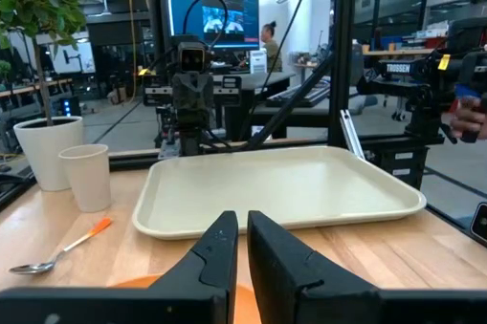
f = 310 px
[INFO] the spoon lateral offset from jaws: left 24 cm
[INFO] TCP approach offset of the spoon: 23 cm
